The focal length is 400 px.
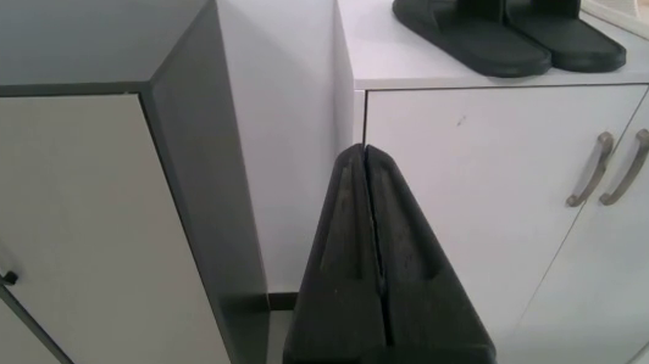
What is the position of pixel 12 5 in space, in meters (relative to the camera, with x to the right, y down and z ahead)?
(-0.248, -0.141, 0.315)

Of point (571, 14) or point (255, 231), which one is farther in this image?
point (255, 231)

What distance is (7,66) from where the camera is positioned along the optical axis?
23.5 centimetres

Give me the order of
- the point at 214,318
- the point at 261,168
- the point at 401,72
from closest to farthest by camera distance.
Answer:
the point at 401,72, the point at 214,318, the point at 261,168

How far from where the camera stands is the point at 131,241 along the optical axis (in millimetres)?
292

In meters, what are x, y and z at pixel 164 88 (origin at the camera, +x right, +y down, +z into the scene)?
(-0.095, -0.056, 0.235)

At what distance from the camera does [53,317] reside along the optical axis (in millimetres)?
353

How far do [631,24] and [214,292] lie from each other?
0.37 m

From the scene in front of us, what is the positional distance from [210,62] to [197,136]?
7.1 centimetres

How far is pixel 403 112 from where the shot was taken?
0.23 meters

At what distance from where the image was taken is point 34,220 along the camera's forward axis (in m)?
0.28

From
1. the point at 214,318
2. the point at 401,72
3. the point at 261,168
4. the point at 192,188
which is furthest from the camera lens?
the point at 261,168

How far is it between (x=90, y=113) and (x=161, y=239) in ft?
0.35

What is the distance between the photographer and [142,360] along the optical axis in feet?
1.33

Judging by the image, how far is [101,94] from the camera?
21.9cm

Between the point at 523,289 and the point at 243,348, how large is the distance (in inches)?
11.88

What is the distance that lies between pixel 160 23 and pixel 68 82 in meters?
0.09

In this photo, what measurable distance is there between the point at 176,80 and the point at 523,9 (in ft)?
0.78

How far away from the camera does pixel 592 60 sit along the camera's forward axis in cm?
21.1

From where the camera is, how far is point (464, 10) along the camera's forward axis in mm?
264

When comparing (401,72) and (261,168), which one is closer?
(401,72)

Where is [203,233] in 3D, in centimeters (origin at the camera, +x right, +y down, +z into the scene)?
(-9.4, 4.0, 31.1)

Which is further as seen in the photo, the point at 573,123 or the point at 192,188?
the point at 192,188
